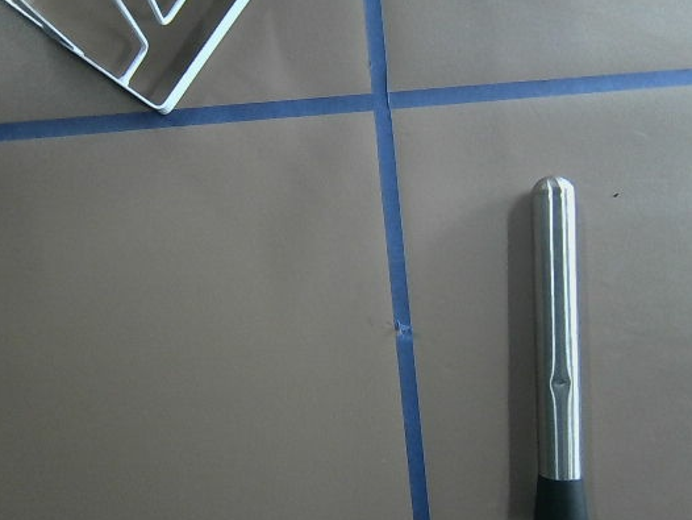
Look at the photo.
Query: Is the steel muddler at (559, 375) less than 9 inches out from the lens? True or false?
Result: False.
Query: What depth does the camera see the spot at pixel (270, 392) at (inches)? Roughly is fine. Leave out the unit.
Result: 14
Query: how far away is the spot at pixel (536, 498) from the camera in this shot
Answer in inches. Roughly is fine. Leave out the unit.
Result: 14
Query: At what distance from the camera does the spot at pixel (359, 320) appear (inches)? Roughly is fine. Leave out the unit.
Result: 14
